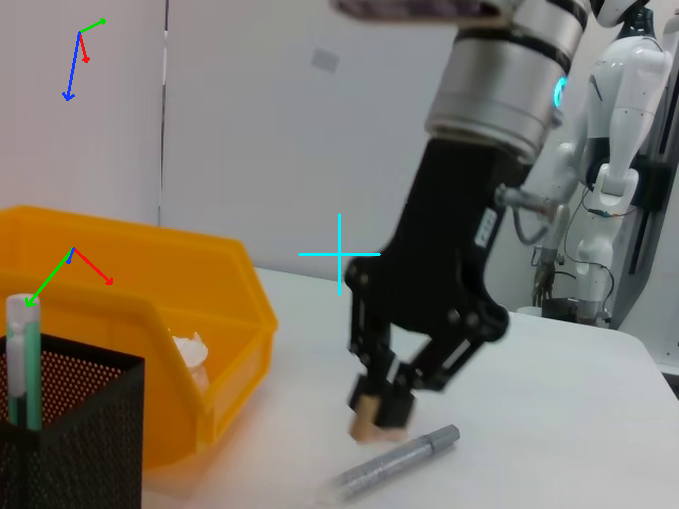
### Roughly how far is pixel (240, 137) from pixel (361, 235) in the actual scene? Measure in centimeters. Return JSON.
{"value_cm": 19.4}

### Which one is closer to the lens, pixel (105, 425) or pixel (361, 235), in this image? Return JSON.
{"value": "pixel (105, 425)"}

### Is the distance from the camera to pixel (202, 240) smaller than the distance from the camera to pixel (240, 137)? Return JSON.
{"value": true}

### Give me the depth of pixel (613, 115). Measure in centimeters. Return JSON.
{"value_cm": 174.0}

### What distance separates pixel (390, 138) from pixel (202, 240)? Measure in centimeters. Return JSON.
{"value_cm": 36.0}

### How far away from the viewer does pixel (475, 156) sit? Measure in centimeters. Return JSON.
{"value_cm": 30.8}

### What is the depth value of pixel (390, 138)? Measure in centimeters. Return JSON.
{"value_cm": 77.1}

